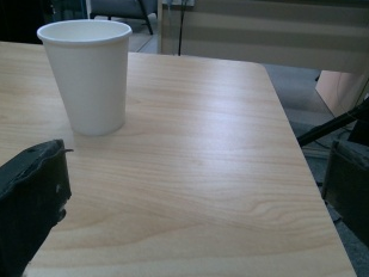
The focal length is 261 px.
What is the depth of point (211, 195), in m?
0.190
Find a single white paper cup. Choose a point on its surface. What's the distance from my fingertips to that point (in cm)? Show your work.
Where the fingertips would meet: pixel (194, 148), depth ≈ 11.2 cm
Single white paper cup: pixel (86, 74), depth ≈ 20.5 cm
Ahead = object depth - fingertip depth = 20.5 - 11.2 = 9.3 cm
Right of the fingertips ≈ -7.7 cm
Down from the fingertips ≈ -5.3 cm
Straight-line distance = √(ahead² + right² + down²) = √(9.3² + (-7.7)² + (-5.3)²) = 13.2 cm
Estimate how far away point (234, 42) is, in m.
1.442
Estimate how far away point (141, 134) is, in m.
0.252
